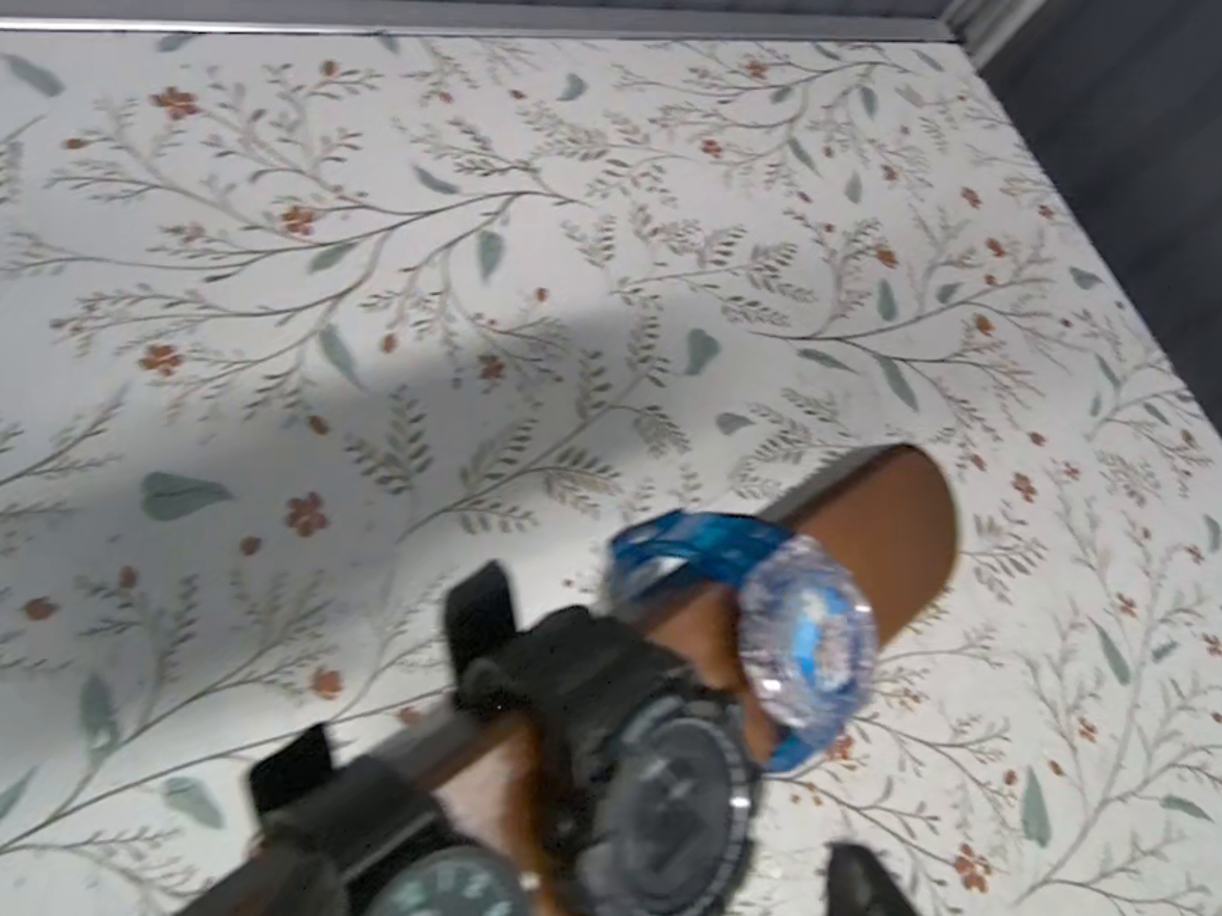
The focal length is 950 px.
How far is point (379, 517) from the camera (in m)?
0.372
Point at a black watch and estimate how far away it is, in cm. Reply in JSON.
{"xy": [645, 762], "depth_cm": 18.6}
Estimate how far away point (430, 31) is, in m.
0.515
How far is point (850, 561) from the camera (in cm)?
25.5
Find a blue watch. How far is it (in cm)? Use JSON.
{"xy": [805, 632], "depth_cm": 22.1}
